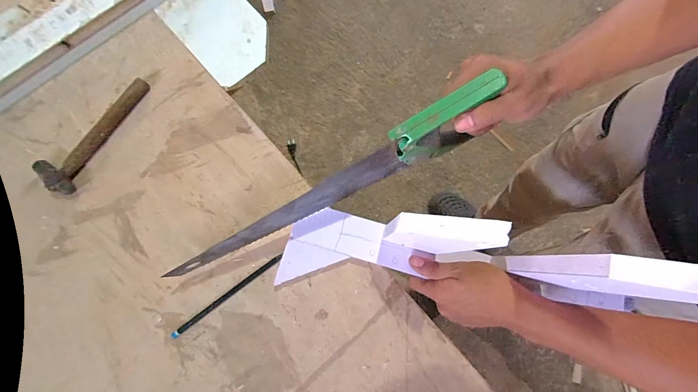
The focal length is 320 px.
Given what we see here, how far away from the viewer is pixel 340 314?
412 millimetres

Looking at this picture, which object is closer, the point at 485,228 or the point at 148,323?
the point at 485,228

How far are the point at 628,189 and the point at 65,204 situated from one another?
784 millimetres

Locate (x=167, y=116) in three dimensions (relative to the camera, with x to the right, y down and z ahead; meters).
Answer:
(-0.259, -0.113, 0.461)

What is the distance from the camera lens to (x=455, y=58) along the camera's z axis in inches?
51.20

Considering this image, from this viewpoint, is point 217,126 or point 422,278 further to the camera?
point 217,126

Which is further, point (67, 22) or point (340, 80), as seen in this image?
point (340, 80)

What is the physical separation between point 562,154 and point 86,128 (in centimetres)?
78.4

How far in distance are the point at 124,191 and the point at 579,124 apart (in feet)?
2.43

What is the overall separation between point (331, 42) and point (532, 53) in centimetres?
82.0

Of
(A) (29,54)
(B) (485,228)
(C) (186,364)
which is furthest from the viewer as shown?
(A) (29,54)

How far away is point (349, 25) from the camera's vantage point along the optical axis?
133.7cm

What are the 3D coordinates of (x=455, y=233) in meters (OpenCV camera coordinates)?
(0.088, 0.031, 0.265)

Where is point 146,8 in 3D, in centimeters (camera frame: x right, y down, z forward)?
(-30.6, -28.4, 49.0)

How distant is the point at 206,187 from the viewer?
0.44m

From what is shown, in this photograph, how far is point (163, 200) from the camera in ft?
1.44

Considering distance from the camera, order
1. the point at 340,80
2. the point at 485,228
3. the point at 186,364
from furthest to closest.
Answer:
the point at 340,80 → the point at 186,364 → the point at 485,228

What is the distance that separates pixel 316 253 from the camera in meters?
0.41

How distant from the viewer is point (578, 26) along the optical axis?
133.6cm

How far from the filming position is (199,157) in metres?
0.45

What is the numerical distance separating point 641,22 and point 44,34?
0.71m

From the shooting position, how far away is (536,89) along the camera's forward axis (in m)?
0.32

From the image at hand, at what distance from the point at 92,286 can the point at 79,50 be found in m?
0.34
